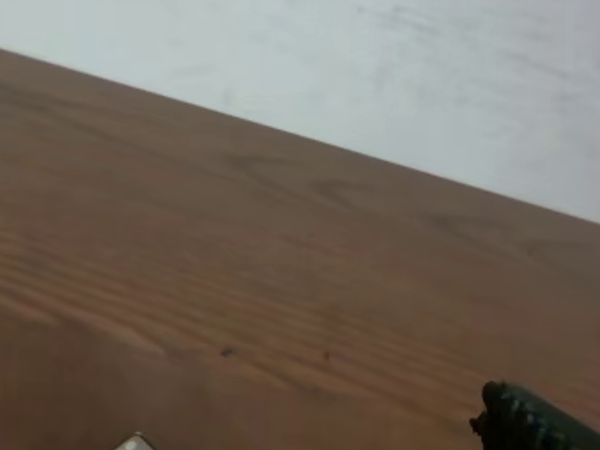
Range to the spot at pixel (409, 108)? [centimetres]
That's 60.7 centimetres.

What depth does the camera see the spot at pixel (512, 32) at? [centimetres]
That's 56.8 centimetres.

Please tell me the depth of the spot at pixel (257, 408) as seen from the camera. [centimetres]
It's roughly 30.6 centimetres from the lens.

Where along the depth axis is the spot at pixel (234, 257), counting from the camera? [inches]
Looks like 16.0 inches.

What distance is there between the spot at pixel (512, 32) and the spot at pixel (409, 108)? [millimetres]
Somewhere around 118 millimetres.

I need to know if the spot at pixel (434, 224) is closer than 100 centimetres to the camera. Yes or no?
Yes

